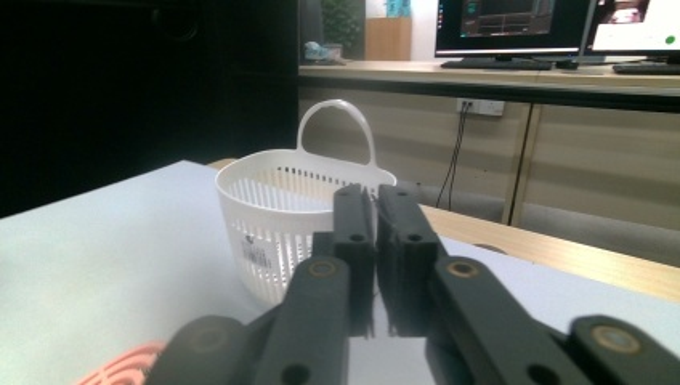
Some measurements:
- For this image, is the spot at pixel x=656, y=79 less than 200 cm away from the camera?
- yes
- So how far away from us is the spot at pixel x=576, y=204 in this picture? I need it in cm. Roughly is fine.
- 129 cm
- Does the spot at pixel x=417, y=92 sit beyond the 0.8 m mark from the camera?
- yes
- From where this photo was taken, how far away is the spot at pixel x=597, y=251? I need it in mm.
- 395 mm
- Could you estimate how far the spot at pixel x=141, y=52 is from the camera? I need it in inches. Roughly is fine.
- 53 in
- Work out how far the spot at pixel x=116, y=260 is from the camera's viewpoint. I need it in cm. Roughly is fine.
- 37 cm
